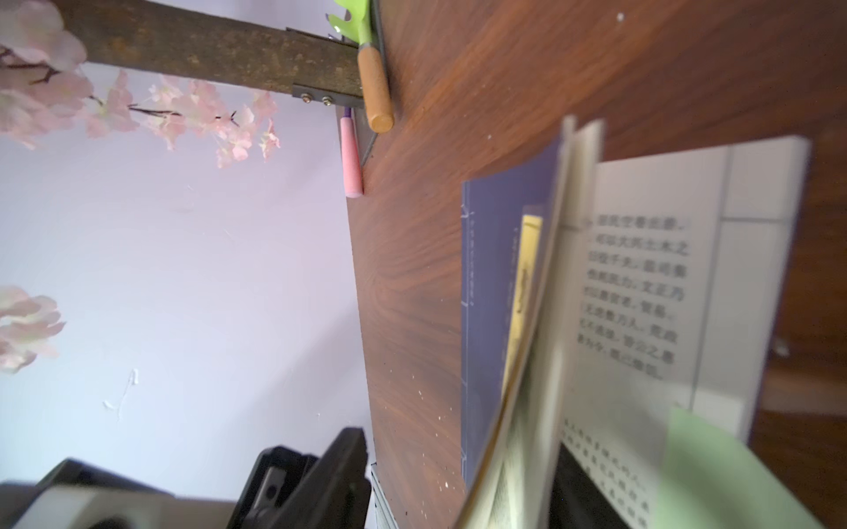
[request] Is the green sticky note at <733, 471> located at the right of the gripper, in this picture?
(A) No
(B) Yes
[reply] (B)
